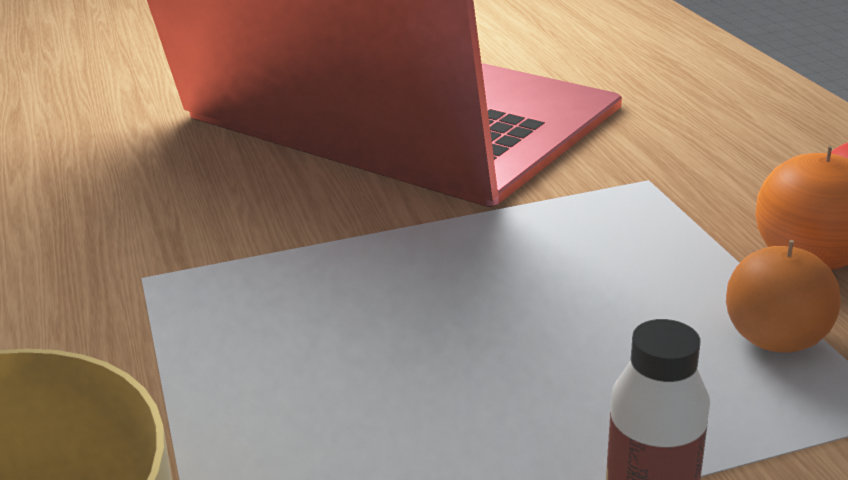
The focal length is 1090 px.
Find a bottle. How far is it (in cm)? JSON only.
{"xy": [659, 407], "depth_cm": 48.6}
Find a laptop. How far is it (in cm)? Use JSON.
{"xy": [375, 89], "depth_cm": 80.9}
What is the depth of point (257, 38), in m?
0.853
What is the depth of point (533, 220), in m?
0.801
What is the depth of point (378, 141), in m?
0.845
